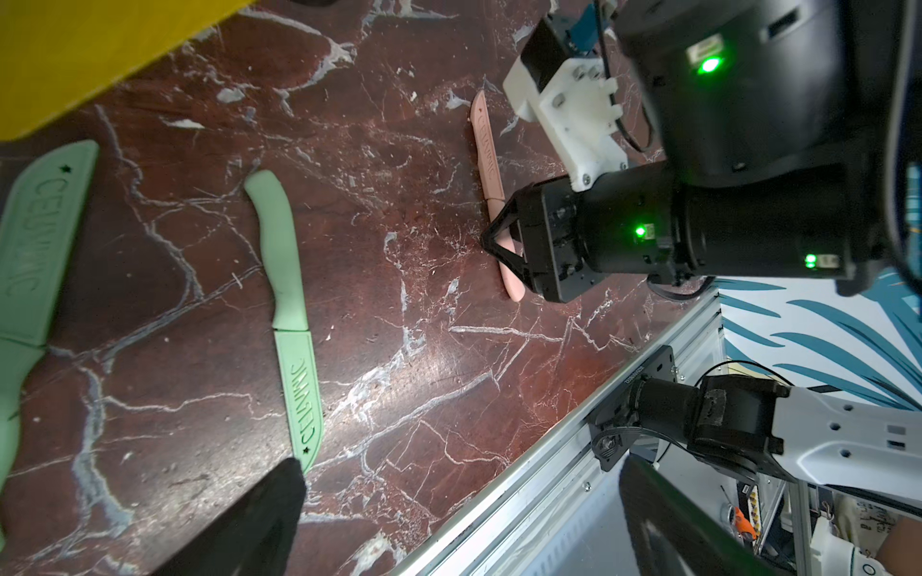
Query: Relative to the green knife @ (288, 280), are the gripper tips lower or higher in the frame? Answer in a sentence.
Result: In the frame, the gripper tips appear lower than the green knife @ (288, 280).
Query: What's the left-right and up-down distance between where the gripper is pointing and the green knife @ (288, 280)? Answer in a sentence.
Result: Translate 10.0 cm to the left and 0.6 cm up.
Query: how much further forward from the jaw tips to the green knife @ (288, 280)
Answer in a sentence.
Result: I'd say 10.8 cm.
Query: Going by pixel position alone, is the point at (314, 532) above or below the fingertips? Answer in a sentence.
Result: The point at (314, 532) appears below the fingertips in the 2D image.
